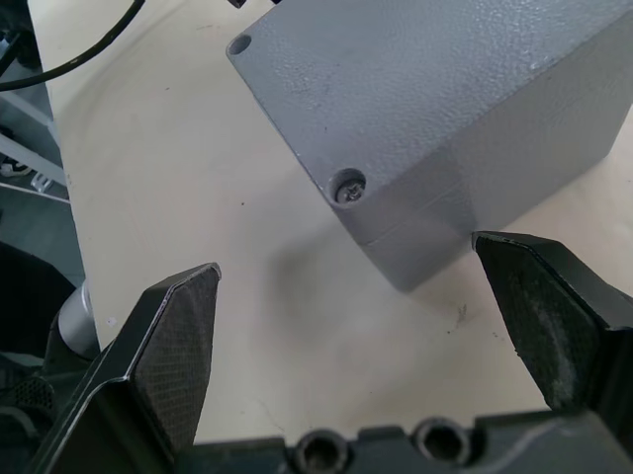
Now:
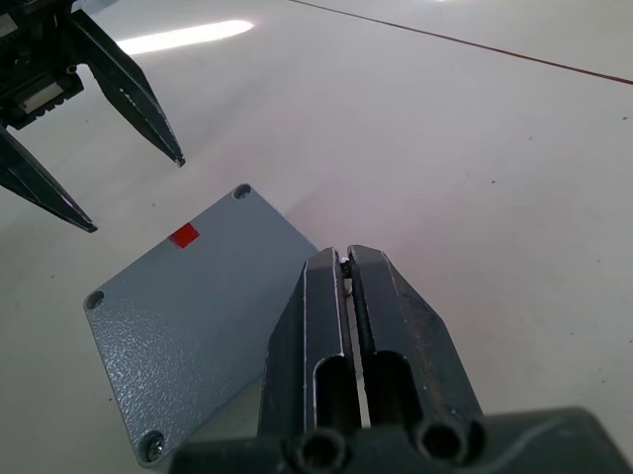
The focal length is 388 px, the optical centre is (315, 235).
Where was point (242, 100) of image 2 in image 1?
out of view
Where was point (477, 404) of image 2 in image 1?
on the gripper
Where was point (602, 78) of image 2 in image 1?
out of view
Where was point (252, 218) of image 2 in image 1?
out of view
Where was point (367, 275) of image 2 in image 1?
on the gripper
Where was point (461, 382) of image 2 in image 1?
on the gripper
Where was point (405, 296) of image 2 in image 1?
on the gripper
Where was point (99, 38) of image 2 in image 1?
out of view
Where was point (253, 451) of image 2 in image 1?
on the gripper
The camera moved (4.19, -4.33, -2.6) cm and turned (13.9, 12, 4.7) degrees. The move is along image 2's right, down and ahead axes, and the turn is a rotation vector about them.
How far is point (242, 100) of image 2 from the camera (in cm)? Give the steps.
Match in image 1: out of view, so can't triangulate
Depth by eye ≈ 29.2 cm
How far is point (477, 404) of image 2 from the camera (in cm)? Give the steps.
Match in image 1: it moves with the camera, so can't triangulate
Depth by eye ≈ 5.9 cm
